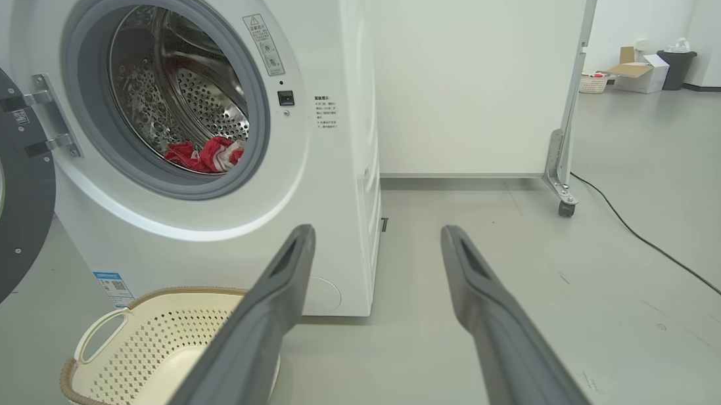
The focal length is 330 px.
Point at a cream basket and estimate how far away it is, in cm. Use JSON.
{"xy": [121, 383], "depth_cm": 49.6}
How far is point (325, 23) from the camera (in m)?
0.375
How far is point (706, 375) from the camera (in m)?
0.510
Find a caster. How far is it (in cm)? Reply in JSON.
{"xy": [565, 207], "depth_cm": 94.3}
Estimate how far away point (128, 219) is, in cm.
55.4
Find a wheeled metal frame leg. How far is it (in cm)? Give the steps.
Location: (557, 142)
Edge pixels: (550, 140), (565, 216)
Apparent span = sqrt((565 - 550)^2 + (216 - 140)^2) = 77 px
Actual span: about 23.6 cm
Distance = focal length * actual span / apparent span = 330 * 23.6 / 77 = 101.1 cm
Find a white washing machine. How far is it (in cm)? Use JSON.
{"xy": [159, 62], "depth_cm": 73.3}
